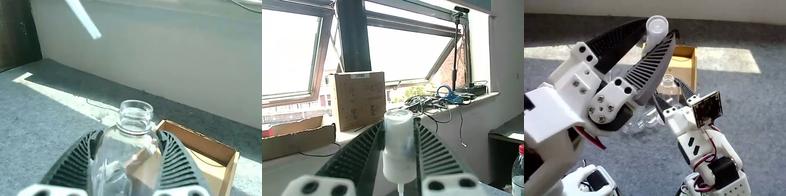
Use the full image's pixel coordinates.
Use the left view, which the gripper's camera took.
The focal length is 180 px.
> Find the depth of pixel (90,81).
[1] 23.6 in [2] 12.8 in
1
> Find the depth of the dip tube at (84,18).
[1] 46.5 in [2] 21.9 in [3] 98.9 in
2
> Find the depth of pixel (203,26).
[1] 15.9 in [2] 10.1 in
1
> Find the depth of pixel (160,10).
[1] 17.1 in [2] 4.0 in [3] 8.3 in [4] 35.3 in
1
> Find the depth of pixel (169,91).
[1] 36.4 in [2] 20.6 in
2
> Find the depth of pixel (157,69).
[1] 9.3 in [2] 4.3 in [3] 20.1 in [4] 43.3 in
3
